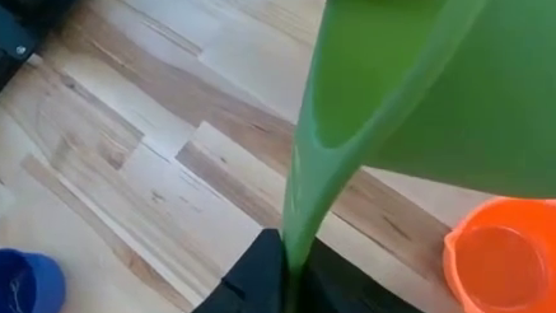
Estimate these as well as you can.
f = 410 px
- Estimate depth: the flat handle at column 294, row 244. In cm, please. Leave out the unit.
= 8.9
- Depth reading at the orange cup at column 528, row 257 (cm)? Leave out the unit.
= 30.9
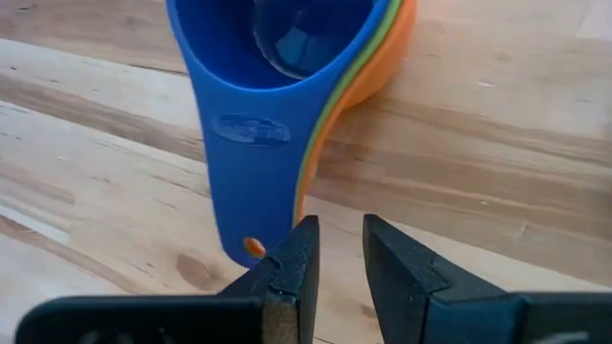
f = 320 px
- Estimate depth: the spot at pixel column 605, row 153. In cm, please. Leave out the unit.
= 11.8
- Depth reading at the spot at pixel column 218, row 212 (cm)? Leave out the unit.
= 12.0
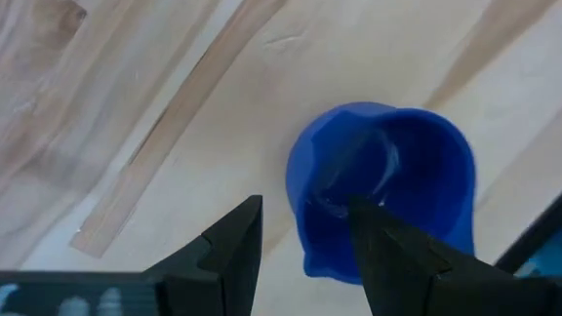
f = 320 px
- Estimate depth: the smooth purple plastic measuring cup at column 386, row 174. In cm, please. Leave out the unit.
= 16.2
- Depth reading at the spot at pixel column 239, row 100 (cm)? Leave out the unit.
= 15.1
